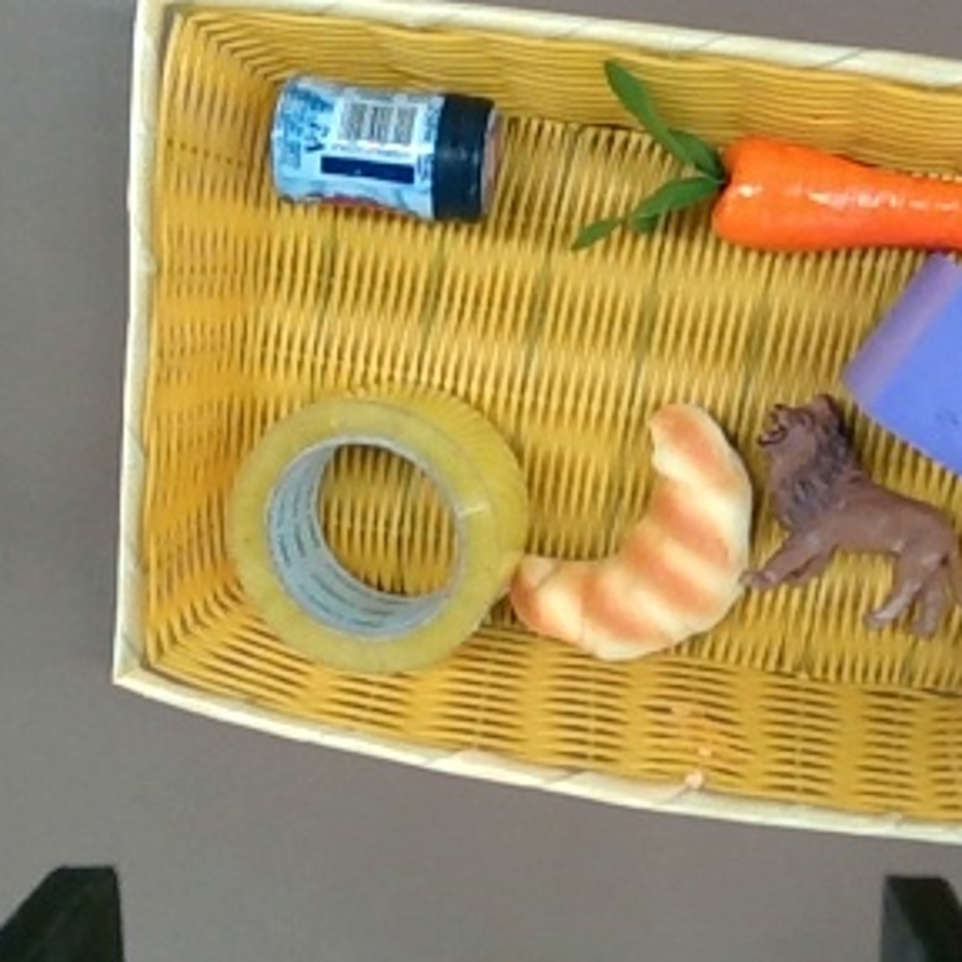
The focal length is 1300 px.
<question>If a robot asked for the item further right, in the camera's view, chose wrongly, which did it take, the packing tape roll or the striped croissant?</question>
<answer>the packing tape roll</answer>
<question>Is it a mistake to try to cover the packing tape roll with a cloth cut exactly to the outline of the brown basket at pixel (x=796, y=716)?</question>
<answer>no</answer>
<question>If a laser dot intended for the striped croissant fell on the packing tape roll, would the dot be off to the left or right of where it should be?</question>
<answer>left</answer>
